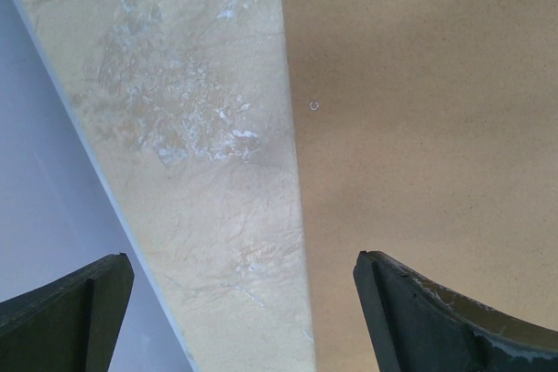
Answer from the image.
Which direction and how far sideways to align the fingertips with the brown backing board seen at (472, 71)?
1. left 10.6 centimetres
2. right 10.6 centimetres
2. right 10.6 centimetres
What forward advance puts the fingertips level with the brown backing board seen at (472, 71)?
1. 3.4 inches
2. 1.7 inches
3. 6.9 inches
1. 3.4 inches
